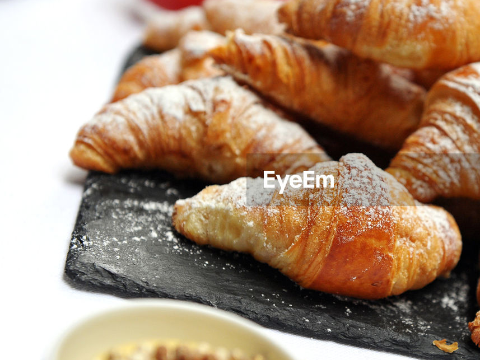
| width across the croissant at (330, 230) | 53 millimetres |
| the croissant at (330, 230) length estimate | 114 millimetres |
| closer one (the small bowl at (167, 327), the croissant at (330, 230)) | the small bowl |
